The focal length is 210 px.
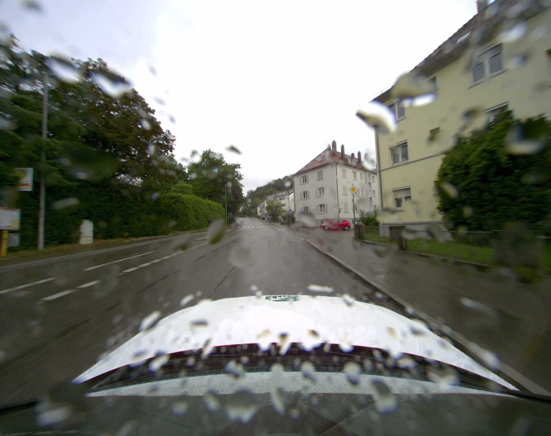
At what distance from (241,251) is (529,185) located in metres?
9.93

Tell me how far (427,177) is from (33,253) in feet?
62.6

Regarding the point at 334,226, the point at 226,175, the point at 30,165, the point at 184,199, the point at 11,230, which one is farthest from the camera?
the point at 226,175

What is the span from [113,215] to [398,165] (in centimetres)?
1826

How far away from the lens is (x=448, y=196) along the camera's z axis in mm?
7486

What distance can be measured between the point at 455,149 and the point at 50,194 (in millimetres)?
17000

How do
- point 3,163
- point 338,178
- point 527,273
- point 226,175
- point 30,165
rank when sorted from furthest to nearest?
point 226,175
point 338,178
point 30,165
point 3,163
point 527,273

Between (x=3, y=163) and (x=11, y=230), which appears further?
(x=11, y=230)

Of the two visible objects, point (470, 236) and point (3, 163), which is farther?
point (3, 163)

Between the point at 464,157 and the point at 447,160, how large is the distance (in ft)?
1.56

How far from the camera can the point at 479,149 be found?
248 inches

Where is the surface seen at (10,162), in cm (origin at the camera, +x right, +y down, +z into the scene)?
(-1073, -215, 824)

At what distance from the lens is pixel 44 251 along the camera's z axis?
8.95 m

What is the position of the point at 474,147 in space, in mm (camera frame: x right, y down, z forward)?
(6329, -2221, 6685)

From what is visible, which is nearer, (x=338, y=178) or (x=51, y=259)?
(x=51, y=259)

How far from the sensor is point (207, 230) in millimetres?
27472

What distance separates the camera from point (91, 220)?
11.9 m

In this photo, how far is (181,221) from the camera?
70.6 ft

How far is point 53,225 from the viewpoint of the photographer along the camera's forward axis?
9.68 meters

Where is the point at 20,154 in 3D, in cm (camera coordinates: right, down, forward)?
(-1040, -245, 828)

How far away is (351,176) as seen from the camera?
34414mm

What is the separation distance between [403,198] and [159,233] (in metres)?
18.8

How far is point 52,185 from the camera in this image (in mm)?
9460
